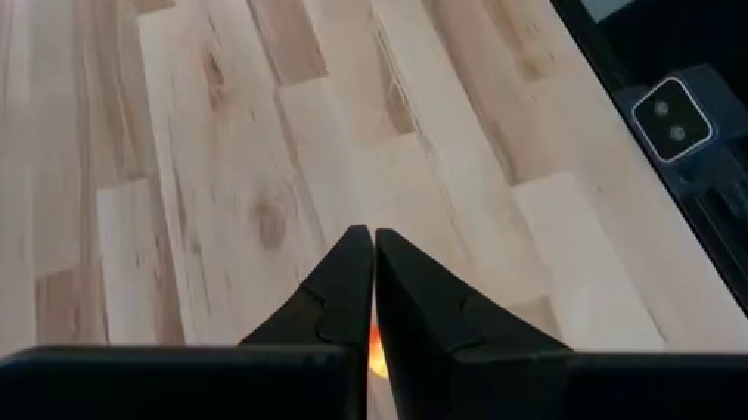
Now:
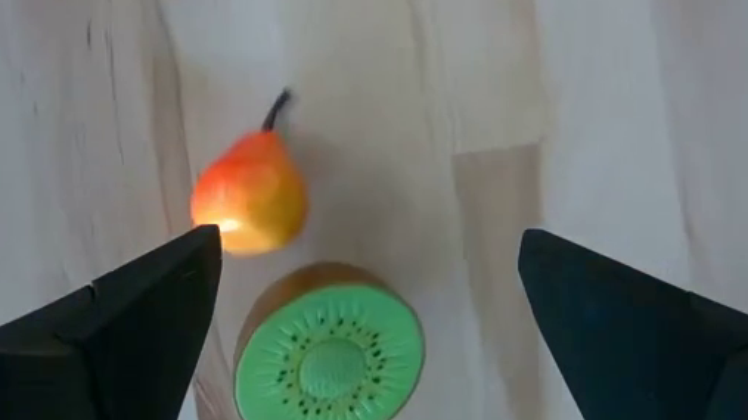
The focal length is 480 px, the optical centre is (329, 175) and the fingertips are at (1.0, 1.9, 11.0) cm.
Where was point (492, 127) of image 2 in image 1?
[518, 290]
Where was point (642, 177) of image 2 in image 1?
[620, 305]
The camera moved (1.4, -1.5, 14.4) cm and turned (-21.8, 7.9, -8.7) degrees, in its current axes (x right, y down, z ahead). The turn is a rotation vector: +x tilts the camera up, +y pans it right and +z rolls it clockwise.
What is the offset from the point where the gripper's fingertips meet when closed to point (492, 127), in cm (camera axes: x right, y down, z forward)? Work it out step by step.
Same point in image 1: (518, 290)
Lens distortion: small
Without the rotation = (518, 290) rotated by (21.8, -7.9, 8.7) degrees = (436, 125)
Parallax in x = 436 - 492 = -56 px
Pixels from centre = 436 - 329 = 107 px
Depth = (focal length * move right - pixels from centre * move ahead) / parallax = (480 * 1.4 - 107 * 14.4) / (-56) = (672 - 1540.8) / (-56) = -868.8 / (-56) = 15.5 cm
Right of the camera = (x - centre x) * depth / focal length = (492 - 329) * 15.5 / 480 = 5.3 cm
Down from the camera = (y - centre y) * depth / focal length = (127 - 175) * 15.5 / 480 = -1.6 cm
Offset = (right, down, depth) - fingertips = (5.3, -1.6, 15.5) - (1.0, 1.9, 11.0) = (4.3, -3.5, 4.5) cm
Between the fingers? no
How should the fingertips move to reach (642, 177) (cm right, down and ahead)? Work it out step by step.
Same point in image 1: (620, 305)
Lens distortion: small
Without the rotation = (620, 305) rotated by (21.8, -7.9, 8.7) degrees = (519, 150)
Parallax in x = 519 - 642 = -123 px
Pixels from centre = 519 - 329 = 190 px
Depth = (focal length * move right - pixels from centre * move ahead) / parallax = (480 * 1.4 - 190 * 14.4) / (-123) = (672 - 2736) / (-123) = -2064 / (-123) = 16.8 cm
Right of the camera = (x - centre x) * depth / focal length = (642 - 329) * 16.8 / 480 = 11.0 cm
Down from the camera = (y - centre y) * depth / focal length = (177 - 175) * 16.8 / 480 = 0.1 cm
Offset = (right, down, depth) - fingertips = (11.0, 0.1, 16.8) - (1.0, 1.9, 11.0) = (10.0, -1.8, 5.8) cm
Between the fingers? no
